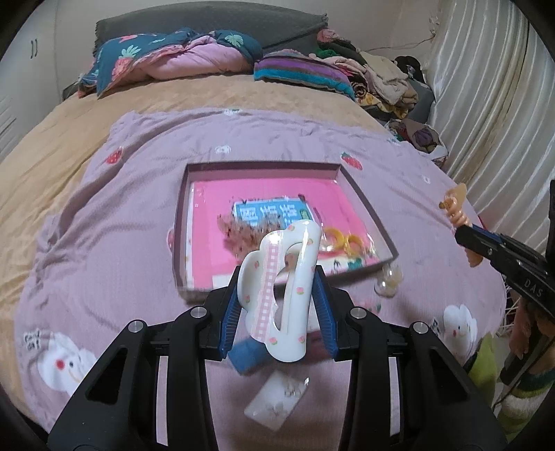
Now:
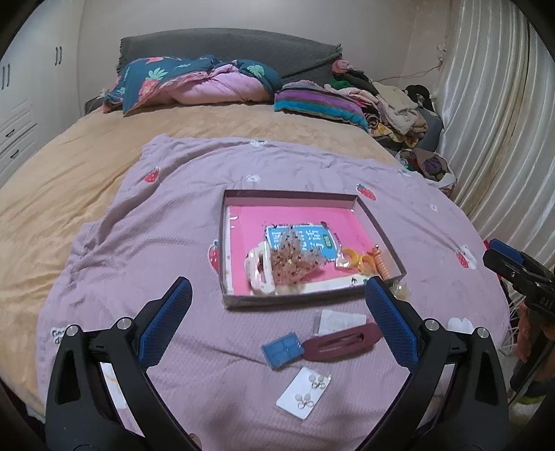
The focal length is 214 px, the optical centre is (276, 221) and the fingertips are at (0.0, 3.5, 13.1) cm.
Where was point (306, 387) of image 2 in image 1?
[278, 394]
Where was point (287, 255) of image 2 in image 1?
[253, 236]
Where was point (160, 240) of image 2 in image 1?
[118, 227]
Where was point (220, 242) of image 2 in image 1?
[178, 224]
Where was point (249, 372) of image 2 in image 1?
[210, 379]
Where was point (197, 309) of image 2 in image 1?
[154, 305]
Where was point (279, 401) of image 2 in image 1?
[248, 411]
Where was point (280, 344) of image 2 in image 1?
[245, 347]
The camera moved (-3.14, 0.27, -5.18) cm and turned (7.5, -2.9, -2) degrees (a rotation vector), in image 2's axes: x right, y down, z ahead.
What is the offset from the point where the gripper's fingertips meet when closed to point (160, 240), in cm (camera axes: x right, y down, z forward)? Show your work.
In image 1: (118, 227)
Lens distortion: too large to triangulate
Depth by eye ≈ 31.6 cm
Right of the camera ≈ -19.3 cm
Down from the camera ≈ 3.3 cm
Offset = (right, down, depth) - fingertips = (-19.3, 3.3, 31.6) - (0.0, 3.5, 13.1) = (-19.3, -0.2, 18.5) cm
If I closed now, would that point be between the fingertips? no
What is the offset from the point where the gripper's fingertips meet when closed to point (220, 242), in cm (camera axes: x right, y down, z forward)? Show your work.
In image 1: (178, 224)
Lens distortion: too large to triangulate
Depth by eye ≈ 31.0 cm
Right of the camera ≈ -8.3 cm
Down from the camera ≈ 3.1 cm
Offset = (right, down, depth) - fingertips = (-8.3, 3.1, 31.0) - (0.0, 3.5, 13.1) = (-8.3, -0.4, 17.9) cm
If I closed now, would that point be between the fingertips? no
